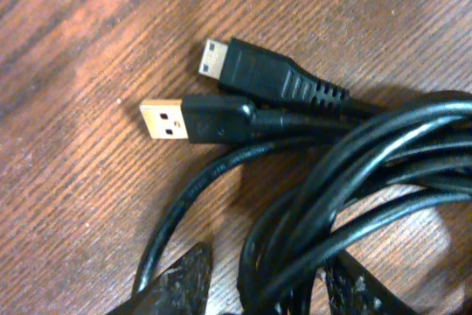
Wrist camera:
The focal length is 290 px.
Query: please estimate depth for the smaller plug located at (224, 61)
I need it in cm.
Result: Roughly 8.6 centimeters
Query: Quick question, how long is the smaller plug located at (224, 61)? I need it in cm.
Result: Roughly 5.0 centimeters
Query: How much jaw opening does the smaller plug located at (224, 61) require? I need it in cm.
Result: Roughly 1.5 centimeters
